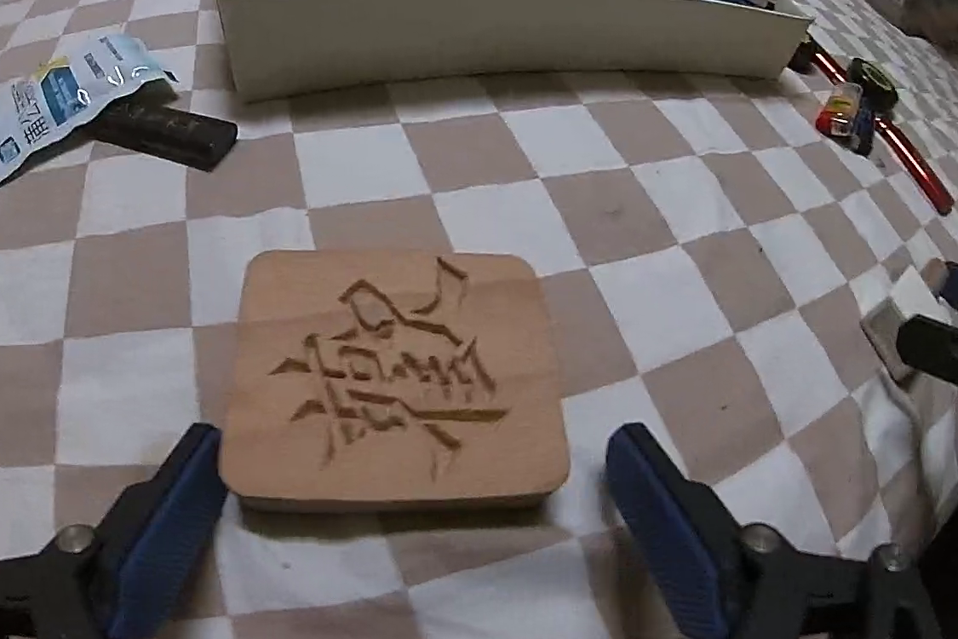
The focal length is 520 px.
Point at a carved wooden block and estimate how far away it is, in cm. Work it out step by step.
Pixel: (392, 377)
Edge pixels: (231, 379), (560, 379)
Size in the image = 560 - 231 = 329 px
Physical size ≈ 7.2 cm
Depth = focal length * physical size / size in the image = 520 * 7.2 / 329 = 11.4 cm
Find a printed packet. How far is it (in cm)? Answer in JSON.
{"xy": [51, 114], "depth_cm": 16.3}
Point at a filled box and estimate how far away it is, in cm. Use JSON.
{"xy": [503, 45], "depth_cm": 19.5}
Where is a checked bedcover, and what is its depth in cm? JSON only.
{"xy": [503, 181], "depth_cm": 17.2}
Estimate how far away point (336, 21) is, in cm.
16.8
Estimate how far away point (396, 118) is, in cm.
18.8
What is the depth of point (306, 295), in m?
0.12
